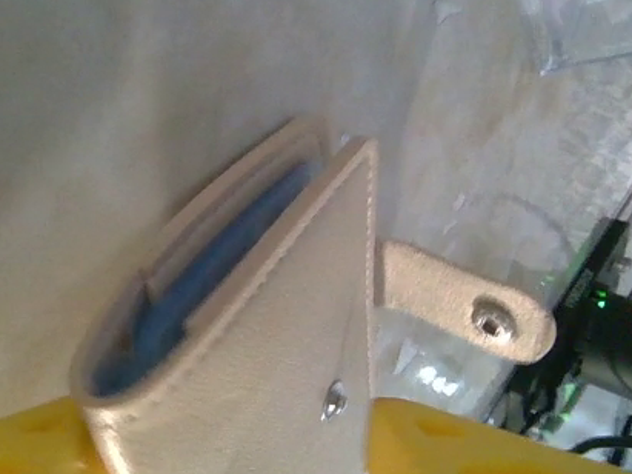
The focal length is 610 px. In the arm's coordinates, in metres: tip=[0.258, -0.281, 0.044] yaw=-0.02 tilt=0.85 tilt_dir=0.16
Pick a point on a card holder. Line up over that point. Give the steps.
Card holder: at (243, 417)
Spot straight below the gripper: (222, 418)
Offset right in the picture ≈ 0.006 m
Offset up in the picture ≈ -0.004 m
Picture right, in the arm's axes = (cos(yaw), sin(yaw)) = (cos(-0.02), sin(-0.02)) = (1.000, -0.020)
Picture up, in the arm's axes = (-sin(yaw), cos(yaw)) = (0.020, 1.000)
Move = offset right × picture right + offset up × picture up = 0.006 × (1.000, -0.020) + (-0.004) × (0.020, 1.000) = (0.006, -0.004) m
New position = tip + move = (0.258, -0.281) + (0.006, -0.004) = (0.264, -0.285) m
Distance to move = √(0.006² + (-0.004)²) = 0.007 m
Lined up before moving (within 0.02 m)? 0.007 < 0.02, so yes
